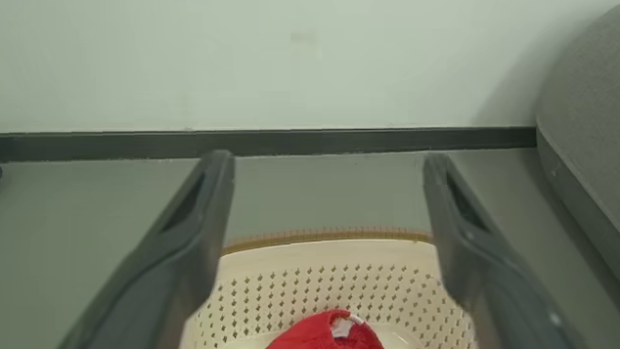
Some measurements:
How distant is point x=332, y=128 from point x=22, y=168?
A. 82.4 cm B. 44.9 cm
B
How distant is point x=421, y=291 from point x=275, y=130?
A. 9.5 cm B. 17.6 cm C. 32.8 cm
C
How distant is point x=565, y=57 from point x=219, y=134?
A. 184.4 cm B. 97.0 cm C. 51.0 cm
C
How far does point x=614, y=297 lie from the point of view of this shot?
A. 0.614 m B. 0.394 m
A
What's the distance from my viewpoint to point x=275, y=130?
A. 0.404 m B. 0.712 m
B
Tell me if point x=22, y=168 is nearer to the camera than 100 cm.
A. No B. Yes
B
